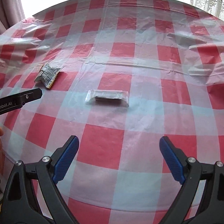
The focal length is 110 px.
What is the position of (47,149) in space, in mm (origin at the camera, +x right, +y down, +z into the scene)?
(-101, 58, 144)

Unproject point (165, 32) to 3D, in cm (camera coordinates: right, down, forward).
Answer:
(14.6, -22.1, 22.4)

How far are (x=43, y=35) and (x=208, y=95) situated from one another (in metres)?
0.554

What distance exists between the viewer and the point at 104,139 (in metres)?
0.147

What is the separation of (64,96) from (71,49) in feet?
0.566

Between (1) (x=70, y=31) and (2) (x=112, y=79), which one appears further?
(1) (x=70, y=31)

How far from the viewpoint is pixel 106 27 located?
0.854 ft

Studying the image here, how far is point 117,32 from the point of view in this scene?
25.2 cm

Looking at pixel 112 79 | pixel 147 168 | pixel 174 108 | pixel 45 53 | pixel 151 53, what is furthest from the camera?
pixel 45 53

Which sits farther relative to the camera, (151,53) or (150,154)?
(151,53)

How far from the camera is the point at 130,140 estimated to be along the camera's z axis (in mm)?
144

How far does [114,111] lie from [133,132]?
0.142 feet

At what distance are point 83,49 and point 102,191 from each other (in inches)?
12.38

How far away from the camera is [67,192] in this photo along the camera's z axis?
0.365 ft

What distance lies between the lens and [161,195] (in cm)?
10.1

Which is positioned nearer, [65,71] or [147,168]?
[147,168]

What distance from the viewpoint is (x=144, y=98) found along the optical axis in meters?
0.174

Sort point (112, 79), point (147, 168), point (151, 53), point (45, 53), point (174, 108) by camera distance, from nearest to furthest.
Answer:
1. point (147, 168)
2. point (174, 108)
3. point (112, 79)
4. point (151, 53)
5. point (45, 53)

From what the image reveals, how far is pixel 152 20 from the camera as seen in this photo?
23.0 cm

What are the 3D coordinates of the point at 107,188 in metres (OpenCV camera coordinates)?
(-0.007, 0.095, 0.114)

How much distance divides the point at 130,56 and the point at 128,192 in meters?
0.255

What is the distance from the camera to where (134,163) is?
128mm

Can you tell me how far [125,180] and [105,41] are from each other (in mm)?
306
